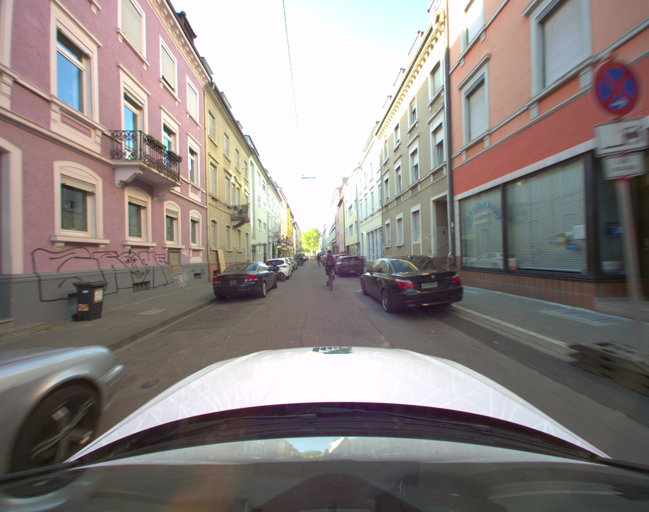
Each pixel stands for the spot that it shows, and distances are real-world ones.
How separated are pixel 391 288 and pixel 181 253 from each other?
32.1 ft

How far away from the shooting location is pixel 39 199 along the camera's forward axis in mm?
5383

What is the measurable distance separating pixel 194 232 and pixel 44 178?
7.74 meters

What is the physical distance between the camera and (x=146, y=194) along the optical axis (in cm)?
891

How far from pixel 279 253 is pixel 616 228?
40.8m

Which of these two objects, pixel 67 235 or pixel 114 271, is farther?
pixel 114 271

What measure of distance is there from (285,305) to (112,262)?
17.6 feet

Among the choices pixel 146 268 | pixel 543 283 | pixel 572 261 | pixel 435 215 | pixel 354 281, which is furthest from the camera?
pixel 354 281

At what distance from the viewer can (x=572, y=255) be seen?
5.64m

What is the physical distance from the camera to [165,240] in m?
10.0

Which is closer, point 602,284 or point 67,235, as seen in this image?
point 602,284

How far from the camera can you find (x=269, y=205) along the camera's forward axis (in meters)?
35.3

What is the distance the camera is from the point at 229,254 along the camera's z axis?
17727mm

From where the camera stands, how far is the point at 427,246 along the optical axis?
40.5 feet

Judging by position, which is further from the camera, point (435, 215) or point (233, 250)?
point (233, 250)

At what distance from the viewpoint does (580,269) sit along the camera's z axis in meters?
5.42

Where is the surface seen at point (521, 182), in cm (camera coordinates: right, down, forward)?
(547, -202, 689)

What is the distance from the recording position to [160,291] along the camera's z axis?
9.51 m

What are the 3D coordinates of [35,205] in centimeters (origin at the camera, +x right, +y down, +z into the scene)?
(-640, -106, 529)

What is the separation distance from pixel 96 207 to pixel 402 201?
47.2ft

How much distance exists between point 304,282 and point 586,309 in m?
10.7

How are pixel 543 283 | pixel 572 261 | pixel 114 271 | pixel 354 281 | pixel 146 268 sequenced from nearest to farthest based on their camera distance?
pixel 572 261 → pixel 543 283 → pixel 114 271 → pixel 146 268 → pixel 354 281

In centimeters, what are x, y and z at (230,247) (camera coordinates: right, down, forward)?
(-740, -51, 1825)
